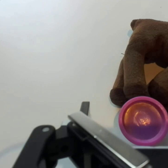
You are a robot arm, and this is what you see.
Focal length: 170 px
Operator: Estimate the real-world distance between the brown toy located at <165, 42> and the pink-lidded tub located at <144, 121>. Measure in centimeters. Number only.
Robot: 9.8
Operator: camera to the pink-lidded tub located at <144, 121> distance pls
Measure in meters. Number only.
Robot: 0.165
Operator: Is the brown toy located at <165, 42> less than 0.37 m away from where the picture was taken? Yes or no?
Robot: Yes
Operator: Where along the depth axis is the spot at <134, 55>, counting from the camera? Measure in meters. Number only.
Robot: 0.196
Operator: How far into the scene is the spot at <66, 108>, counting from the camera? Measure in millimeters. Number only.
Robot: 248
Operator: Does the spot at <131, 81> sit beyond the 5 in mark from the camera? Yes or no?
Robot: Yes
